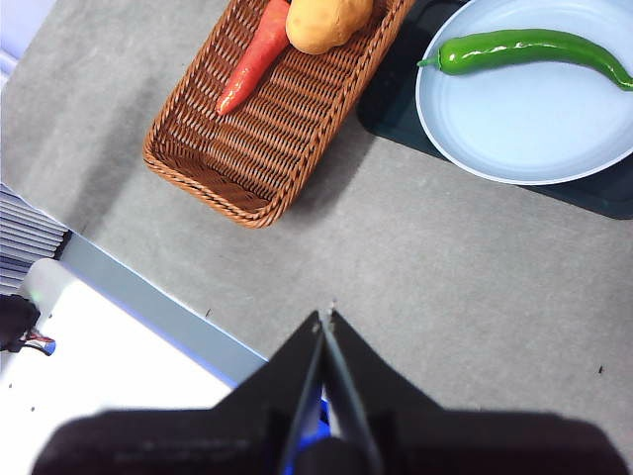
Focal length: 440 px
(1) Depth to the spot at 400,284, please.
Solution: I'd estimate 39.2 centimeters.
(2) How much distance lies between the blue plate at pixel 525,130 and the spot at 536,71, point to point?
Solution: Around 5.5 centimeters.
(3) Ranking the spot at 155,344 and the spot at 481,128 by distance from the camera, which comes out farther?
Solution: It's the spot at 155,344.
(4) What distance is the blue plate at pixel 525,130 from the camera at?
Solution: About 38.2 centimeters from the camera.
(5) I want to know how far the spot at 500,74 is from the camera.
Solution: It's roughly 40.2 centimeters from the lens.
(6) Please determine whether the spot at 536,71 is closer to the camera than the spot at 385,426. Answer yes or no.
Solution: no
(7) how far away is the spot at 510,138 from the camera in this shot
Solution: Close to 38.5 centimeters.
